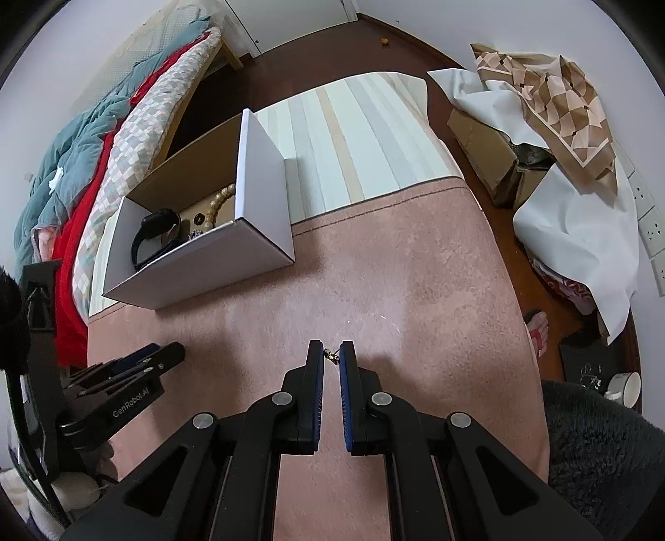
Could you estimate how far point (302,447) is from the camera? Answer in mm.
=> 64 mm.
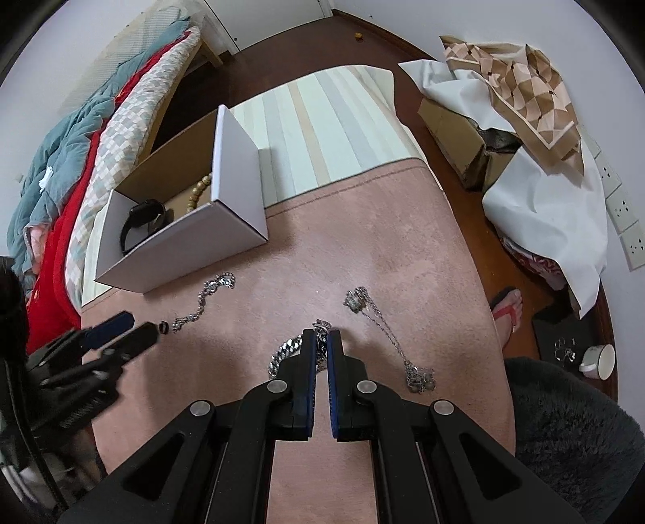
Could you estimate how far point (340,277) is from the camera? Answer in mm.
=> 177 mm.
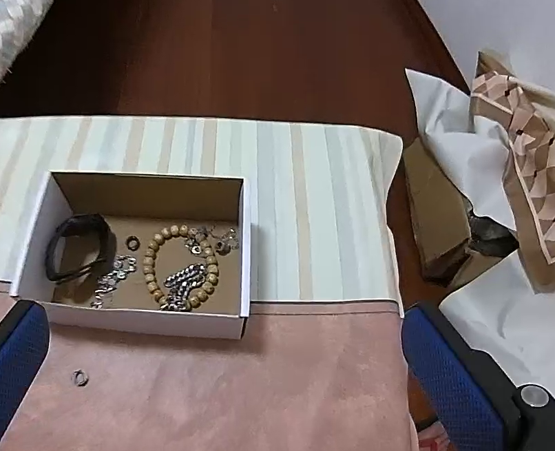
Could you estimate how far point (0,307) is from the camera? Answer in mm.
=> 335 mm.
